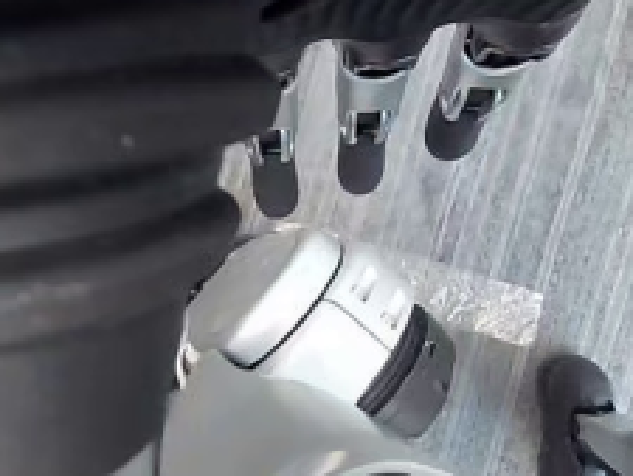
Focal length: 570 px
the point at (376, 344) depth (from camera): 241mm
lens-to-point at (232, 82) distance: 55mm
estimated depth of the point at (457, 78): 157mm
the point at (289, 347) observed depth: 225mm
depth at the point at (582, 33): 620mm
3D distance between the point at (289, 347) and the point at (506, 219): 431mm
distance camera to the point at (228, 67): 55mm
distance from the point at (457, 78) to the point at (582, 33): 534mm
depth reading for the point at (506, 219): 606mm
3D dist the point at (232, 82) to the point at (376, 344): 197mm
